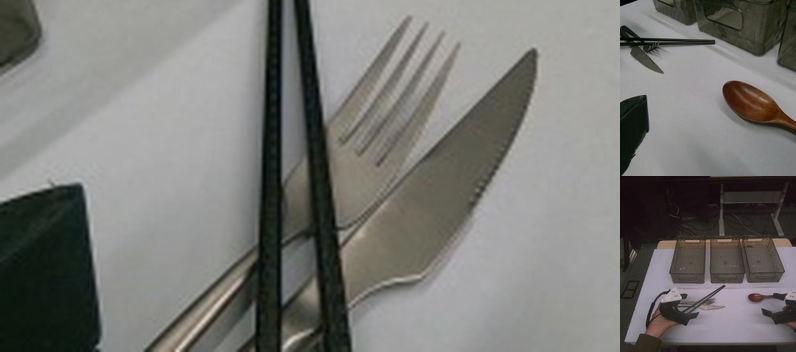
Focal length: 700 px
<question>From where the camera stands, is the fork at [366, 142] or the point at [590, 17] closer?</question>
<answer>The fork at [366, 142]</answer>
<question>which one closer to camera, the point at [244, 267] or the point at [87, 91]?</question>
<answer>The point at [244, 267]</answer>
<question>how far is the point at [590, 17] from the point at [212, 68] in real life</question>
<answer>13.1 centimetres</answer>
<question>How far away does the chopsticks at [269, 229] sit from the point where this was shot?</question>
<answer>16.8 centimetres</answer>
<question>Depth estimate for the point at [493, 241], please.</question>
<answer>17.6 centimetres</answer>
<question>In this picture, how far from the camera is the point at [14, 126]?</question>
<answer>19.5 centimetres</answer>
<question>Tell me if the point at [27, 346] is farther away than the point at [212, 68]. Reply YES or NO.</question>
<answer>NO</answer>
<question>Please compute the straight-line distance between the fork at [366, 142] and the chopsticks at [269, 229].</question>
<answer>4.3 centimetres</answer>
